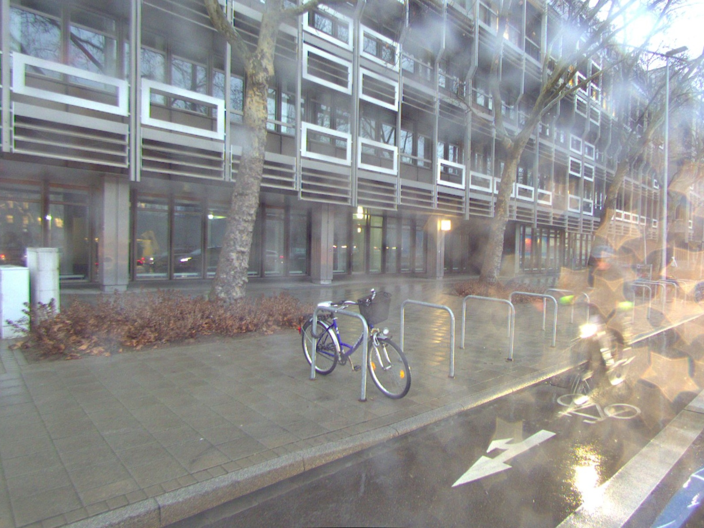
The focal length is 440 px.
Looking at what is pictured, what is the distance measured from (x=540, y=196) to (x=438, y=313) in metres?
19.1

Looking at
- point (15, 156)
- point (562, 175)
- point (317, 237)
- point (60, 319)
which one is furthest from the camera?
point (562, 175)

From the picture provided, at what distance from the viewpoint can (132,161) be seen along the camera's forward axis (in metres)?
10.8

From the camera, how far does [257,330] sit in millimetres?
7537

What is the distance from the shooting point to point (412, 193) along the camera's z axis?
782 inches

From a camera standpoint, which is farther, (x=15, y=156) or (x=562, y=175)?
(x=562, y=175)

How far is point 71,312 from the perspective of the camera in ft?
21.3

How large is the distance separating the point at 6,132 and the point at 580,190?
3506 centimetres

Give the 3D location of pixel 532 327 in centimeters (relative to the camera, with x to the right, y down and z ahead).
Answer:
(378, 127, 912)

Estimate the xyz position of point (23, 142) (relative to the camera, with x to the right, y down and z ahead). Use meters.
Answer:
(-7.67, -2.74, 10.25)

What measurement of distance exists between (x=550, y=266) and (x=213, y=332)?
28340 mm

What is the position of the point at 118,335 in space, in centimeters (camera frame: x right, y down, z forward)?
(-327, 96, 616)

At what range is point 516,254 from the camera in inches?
1055

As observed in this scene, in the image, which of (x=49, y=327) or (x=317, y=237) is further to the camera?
(x=317, y=237)

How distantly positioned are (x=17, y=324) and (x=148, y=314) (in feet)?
5.98

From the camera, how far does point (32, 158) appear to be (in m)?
10.4

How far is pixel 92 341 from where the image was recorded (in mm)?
6141

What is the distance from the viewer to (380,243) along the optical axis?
23.5 m

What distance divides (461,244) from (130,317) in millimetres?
24210

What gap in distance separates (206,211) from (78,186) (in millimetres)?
4105

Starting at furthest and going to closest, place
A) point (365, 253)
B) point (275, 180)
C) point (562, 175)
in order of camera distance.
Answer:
point (562, 175) > point (365, 253) > point (275, 180)

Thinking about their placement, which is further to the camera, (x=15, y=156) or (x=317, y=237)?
(x=317, y=237)

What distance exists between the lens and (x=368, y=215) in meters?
22.5
